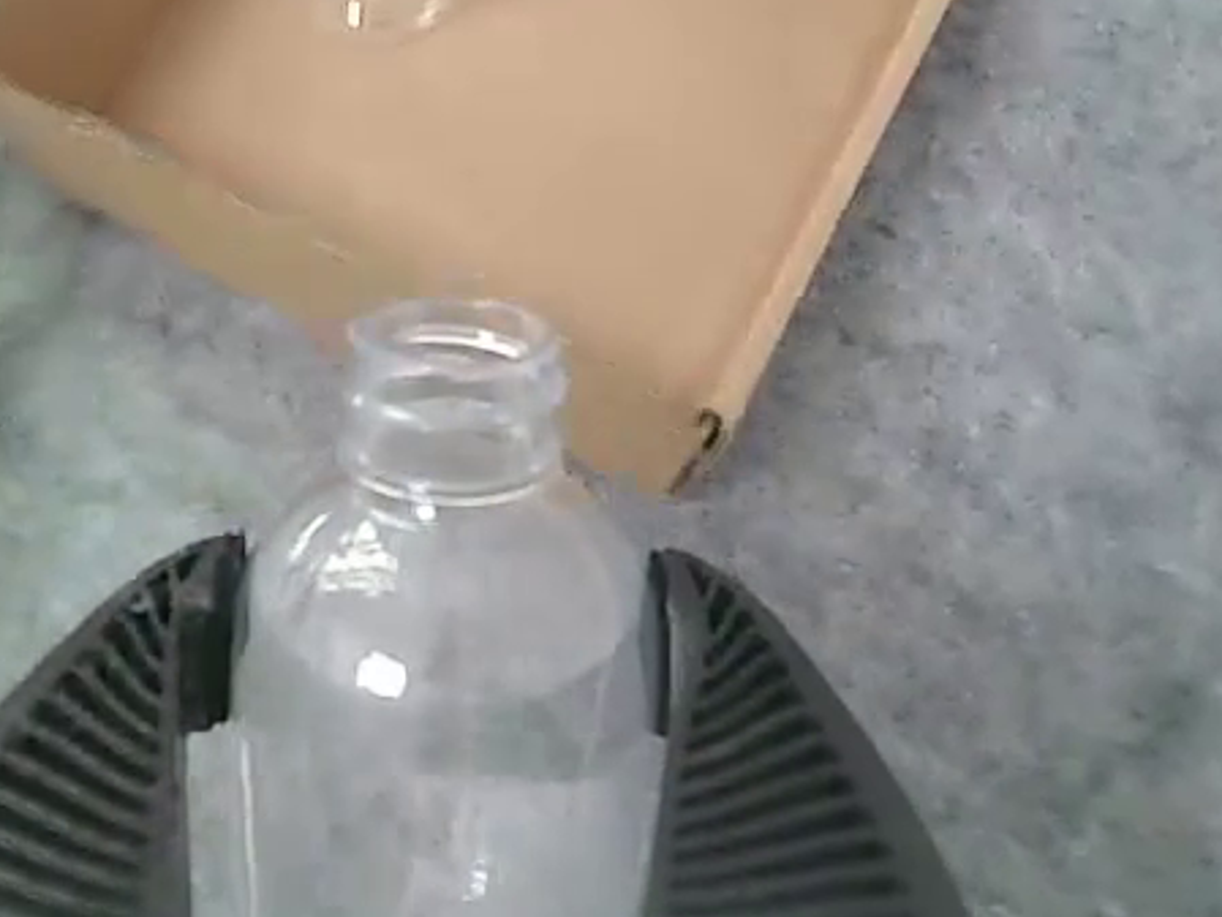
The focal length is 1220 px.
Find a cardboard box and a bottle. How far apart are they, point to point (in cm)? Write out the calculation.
Cardboard box: pixel (624, 145), depth ≈ 27.0 cm
Bottle: pixel (444, 681), depth ≈ 11.7 cm
Gap across the image ≈ 8.9 cm
Depth gap = 27.0 - 11.7 = 15.3 cm
Straight-line distance = sqrt(gap across the image^2 + depth gap^2) = sqrt(8.9^2 + 15.3^2) = 17.7 cm
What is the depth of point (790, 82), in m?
0.274
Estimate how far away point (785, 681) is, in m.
0.107
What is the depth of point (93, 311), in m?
0.257
